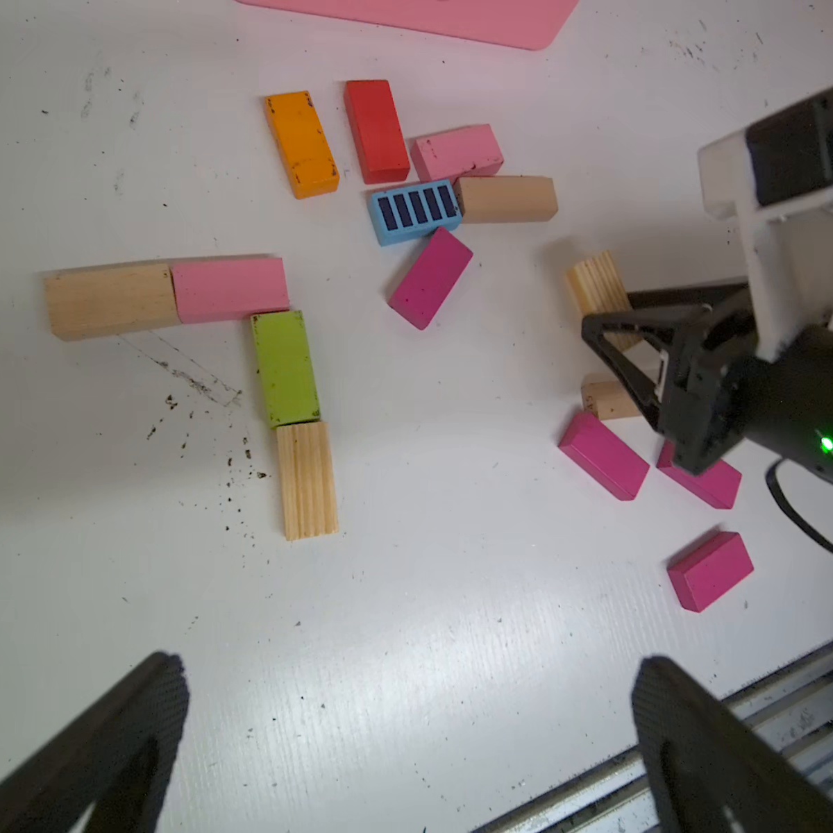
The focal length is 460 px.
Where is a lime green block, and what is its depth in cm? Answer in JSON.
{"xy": [278, 327], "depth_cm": 26.3}
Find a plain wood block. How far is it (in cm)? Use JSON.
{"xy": [300, 441], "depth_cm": 25.8}
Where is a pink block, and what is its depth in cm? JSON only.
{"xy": [592, 443], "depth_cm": 31.0}
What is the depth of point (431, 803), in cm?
26.3
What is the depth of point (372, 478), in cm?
28.0
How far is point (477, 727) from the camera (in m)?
0.276
